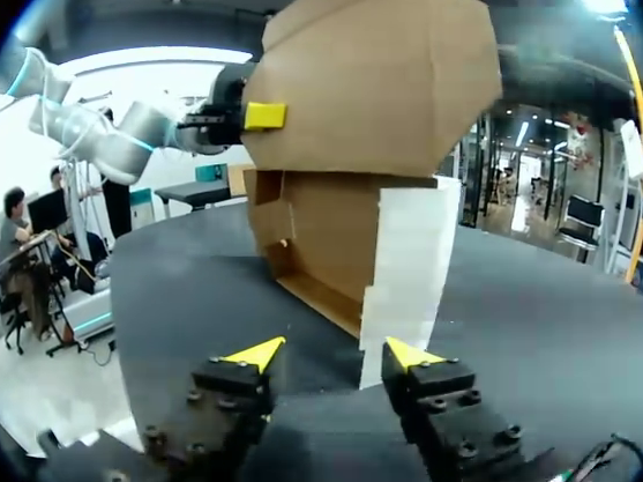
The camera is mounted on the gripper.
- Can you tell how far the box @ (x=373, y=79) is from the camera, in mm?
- 121mm
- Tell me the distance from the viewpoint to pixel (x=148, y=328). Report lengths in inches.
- 7.8in
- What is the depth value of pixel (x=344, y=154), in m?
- 0.151m
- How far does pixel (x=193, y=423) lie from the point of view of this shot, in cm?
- 4.6cm
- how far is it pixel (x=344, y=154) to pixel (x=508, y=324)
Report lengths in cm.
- 24.2cm
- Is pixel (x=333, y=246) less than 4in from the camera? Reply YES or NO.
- NO
